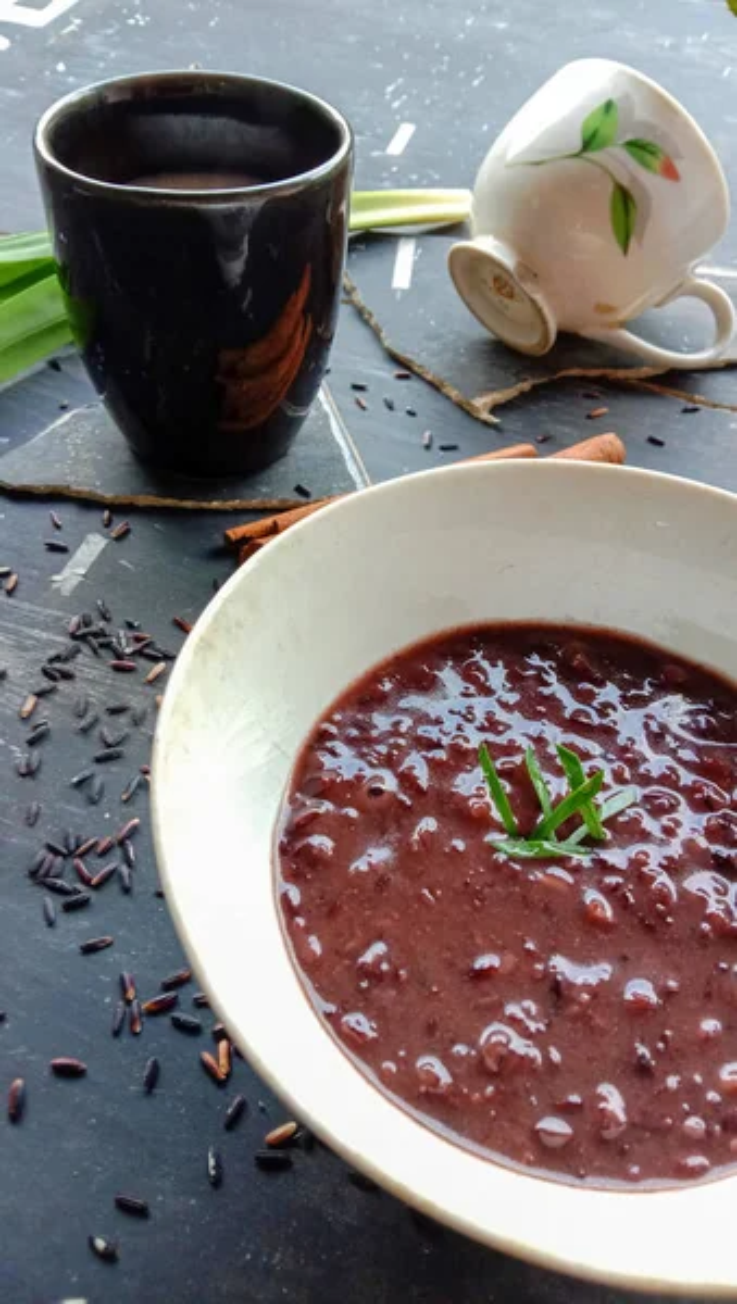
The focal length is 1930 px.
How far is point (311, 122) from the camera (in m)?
0.493
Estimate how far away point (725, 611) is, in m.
0.425
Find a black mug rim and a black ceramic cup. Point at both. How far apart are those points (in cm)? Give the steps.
Black mug rim: at (203, 83), depth ≈ 49.9 cm
Black ceramic cup: at (201, 255), depth ≈ 45.7 cm
Difference across the image ≈ 5.3 cm
Depth difference = 49.9 - 45.7 = 4.2 cm
Total distance = sqrt(difference across the image^2 + depth difference^2) = sqrt(5.3^2 + 4.2^2) = 6.8 cm
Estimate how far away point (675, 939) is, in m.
0.372
